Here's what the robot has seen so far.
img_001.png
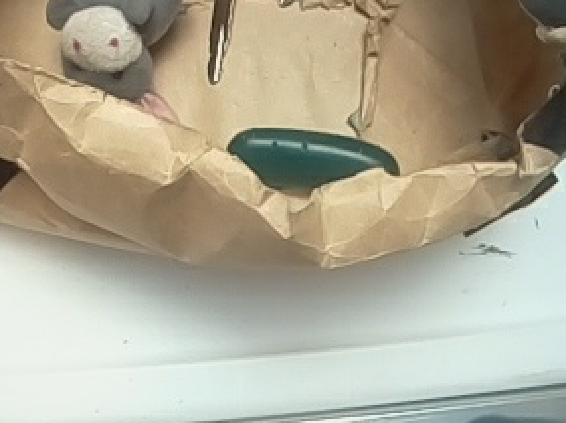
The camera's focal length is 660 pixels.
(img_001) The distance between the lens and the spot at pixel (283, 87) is 0.320 m.
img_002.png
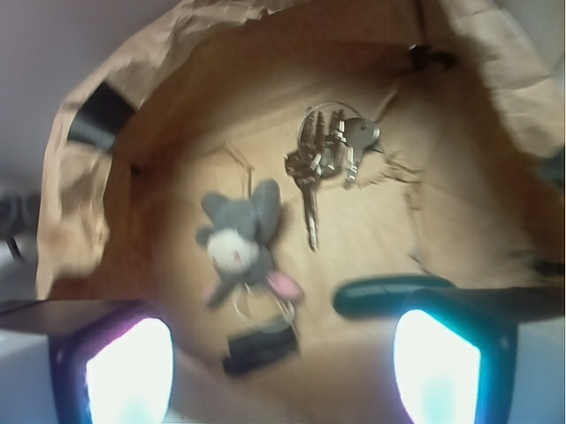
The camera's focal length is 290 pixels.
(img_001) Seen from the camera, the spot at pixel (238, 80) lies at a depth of 0.317 m.
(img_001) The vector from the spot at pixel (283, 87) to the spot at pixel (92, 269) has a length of 0.130 m.
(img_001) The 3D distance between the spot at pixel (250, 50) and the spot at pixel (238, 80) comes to 0.016 m.
